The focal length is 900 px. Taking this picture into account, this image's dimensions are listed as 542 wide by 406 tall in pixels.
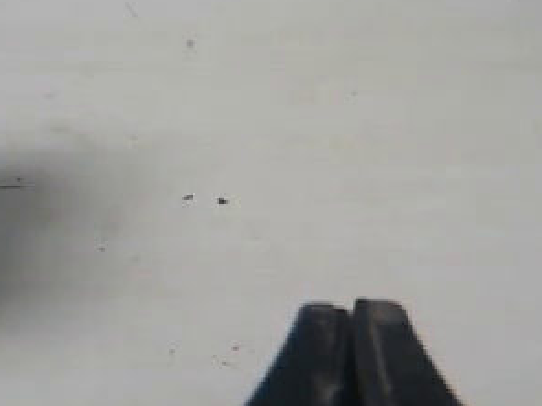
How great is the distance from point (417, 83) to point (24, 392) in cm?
25.3

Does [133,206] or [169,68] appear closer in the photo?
[133,206]

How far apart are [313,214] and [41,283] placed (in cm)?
11.7

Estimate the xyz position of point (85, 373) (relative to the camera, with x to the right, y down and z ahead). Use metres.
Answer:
(-0.067, 0.062, 0.348)

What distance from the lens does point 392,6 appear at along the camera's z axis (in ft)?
1.803

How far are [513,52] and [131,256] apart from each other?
0.249 meters

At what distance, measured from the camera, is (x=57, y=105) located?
1.583 ft

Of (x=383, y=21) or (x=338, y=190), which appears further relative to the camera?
(x=383, y=21)

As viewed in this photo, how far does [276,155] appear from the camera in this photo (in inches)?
17.39

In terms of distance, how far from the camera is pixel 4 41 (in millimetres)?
534

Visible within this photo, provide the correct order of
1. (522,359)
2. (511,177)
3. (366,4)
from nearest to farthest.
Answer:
1. (522,359)
2. (511,177)
3. (366,4)

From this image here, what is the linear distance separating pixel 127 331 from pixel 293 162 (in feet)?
0.393

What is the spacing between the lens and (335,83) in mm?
487

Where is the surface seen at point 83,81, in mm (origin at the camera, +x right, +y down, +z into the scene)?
(-101, -66, 500)

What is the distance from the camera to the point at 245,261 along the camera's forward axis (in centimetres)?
38.6

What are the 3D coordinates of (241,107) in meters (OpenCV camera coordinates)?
(-0.015, -0.050, 0.474)

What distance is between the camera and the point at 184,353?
35.2cm

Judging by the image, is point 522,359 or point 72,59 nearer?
point 522,359

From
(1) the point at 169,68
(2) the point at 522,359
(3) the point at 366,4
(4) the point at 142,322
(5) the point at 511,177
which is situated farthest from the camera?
(3) the point at 366,4

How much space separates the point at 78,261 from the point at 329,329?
30.0 cm

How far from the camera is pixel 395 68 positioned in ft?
1.623

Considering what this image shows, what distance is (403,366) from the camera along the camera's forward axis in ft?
0.320
